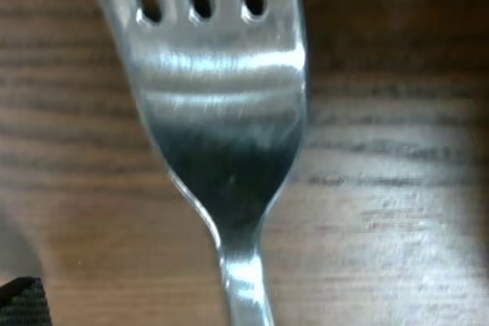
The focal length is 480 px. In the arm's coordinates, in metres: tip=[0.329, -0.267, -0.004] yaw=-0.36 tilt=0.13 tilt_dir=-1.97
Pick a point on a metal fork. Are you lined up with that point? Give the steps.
Metal fork: at (216, 68)
Spot straight below the gripper: (272, 283)
Error right in the image ≈ -0.008 m
Error up in the image ≈ 0.049 m
Image right, in the arm's axes = (cos(yaw), sin(yaw)) = (cos(-0.36), sin(-0.36)) = (0.936, -0.352)
Image up, in the arm's axes = (-sin(yaw), cos(yaw)) = (0.352, 0.936)
Move = error right × image right + error up × image up = -0.008 × (0.936, -0.352) + 0.049 × (0.352, 0.936) = (0.010, 0.049) m
Target = tip + move = (0.329, -0.267) + (0.010, 0.049) = (0.339, -0.218) m
Distance to move = √(0.010² + 0.049²) = 0.050 m
Lined up (within 0.02 m)? 0.050 ≥ 0.02, so no
